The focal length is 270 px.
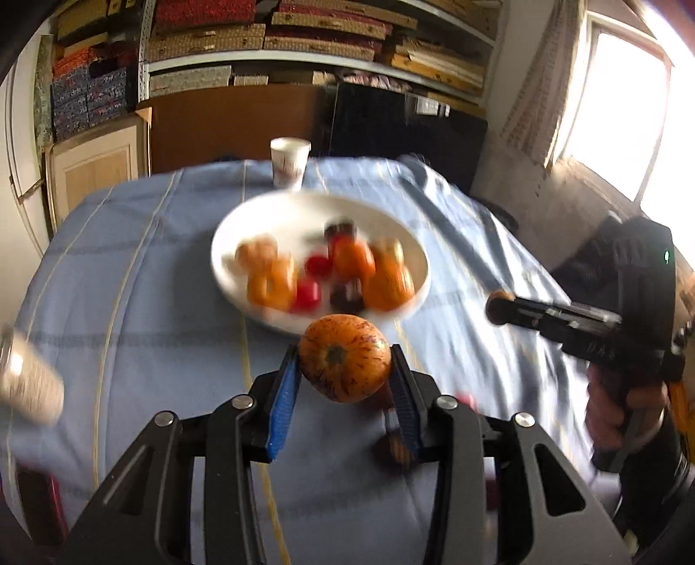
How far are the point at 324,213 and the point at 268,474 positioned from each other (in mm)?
346

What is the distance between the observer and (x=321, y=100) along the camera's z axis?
3.420 ft

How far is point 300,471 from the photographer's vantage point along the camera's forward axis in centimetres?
16.5

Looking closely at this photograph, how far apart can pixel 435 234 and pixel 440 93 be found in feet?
4.532

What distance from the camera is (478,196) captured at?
1580mm

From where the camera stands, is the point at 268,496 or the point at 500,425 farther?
the point at 268,496

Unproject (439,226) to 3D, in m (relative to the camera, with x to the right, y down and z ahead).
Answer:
(0.175, -0.110, 0.459)

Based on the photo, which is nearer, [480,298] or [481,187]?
[480,298]

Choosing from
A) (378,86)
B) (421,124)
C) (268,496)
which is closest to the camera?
(268,496)

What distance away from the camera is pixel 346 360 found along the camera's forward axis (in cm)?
10.4

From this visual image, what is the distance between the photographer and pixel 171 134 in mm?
880

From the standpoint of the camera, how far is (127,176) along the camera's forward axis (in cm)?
83.5

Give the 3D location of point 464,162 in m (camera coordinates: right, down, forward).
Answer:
(0.747, -0.762, 1.399)

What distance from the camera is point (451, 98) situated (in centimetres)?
118.6

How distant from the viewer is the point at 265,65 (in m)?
0.916

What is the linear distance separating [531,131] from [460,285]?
1.395 metres

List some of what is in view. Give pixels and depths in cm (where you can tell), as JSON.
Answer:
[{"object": "bright window", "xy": [617, 109]}, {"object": "pale blue cloth", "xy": [143, 278], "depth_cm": 26.1}]

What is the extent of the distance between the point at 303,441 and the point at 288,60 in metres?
1.363
